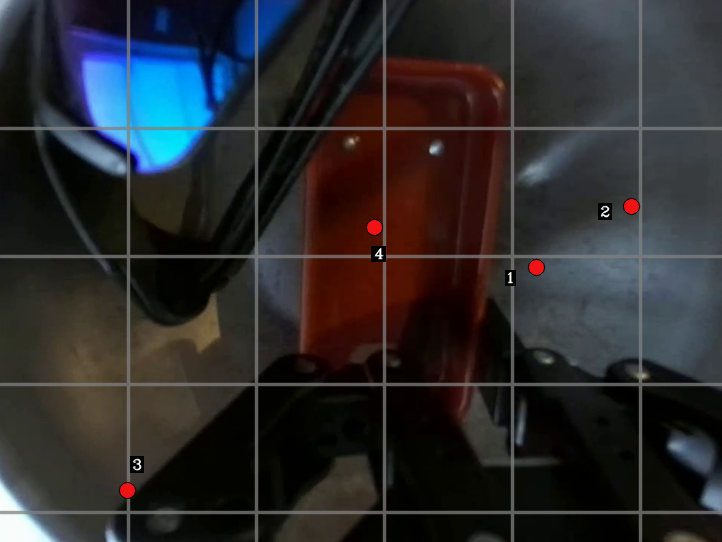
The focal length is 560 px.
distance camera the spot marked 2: 168 mm
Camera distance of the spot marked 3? 146 mm
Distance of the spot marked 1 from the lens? 188 mm
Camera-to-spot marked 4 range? 161 mm
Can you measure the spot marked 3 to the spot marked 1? 141 mm
